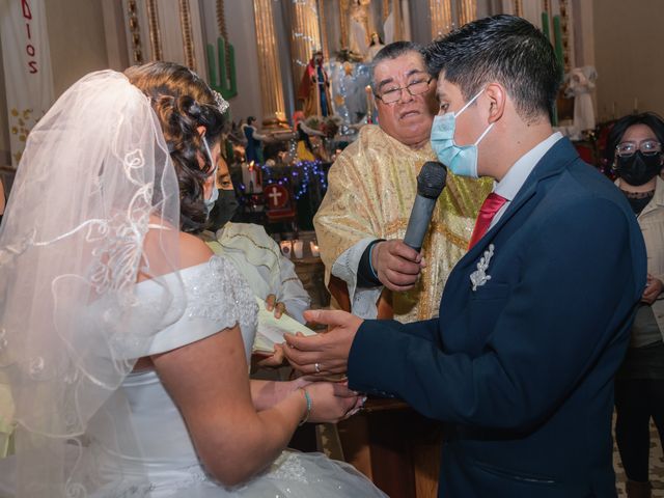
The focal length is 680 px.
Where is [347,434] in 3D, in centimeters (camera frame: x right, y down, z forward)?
(6, 70, 258)

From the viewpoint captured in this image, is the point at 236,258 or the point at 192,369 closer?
the point at 192,369

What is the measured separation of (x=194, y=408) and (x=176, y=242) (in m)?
0.33

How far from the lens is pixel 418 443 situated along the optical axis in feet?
8.24

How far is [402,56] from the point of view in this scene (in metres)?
2.77

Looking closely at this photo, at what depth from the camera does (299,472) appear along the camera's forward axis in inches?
65.0

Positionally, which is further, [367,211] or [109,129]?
[367,211]

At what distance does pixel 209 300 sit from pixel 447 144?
734mm

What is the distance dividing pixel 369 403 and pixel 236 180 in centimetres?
585

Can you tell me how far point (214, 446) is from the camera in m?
1.33

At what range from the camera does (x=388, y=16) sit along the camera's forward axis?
432 inches

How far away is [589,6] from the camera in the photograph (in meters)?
10.2

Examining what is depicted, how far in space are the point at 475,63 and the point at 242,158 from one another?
745 centimetres

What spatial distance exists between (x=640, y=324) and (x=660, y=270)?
0.25 metres

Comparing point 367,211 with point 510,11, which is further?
point 510,11

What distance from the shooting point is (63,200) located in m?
1.41

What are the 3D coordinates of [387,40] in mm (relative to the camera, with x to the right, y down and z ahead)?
(893, -3346, 10922)

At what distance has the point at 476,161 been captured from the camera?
1.63 metres

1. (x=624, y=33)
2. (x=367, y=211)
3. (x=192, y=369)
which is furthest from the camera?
(x=624, y=33)

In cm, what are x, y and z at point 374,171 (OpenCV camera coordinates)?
(17, -32, 281)

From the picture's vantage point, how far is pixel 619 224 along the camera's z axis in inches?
51.0

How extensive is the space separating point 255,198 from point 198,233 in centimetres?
391

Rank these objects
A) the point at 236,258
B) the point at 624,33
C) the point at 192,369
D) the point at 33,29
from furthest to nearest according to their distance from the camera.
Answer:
the point at 624,33 → the point at 33,29 → the point at 236,258 → the point at 192,369
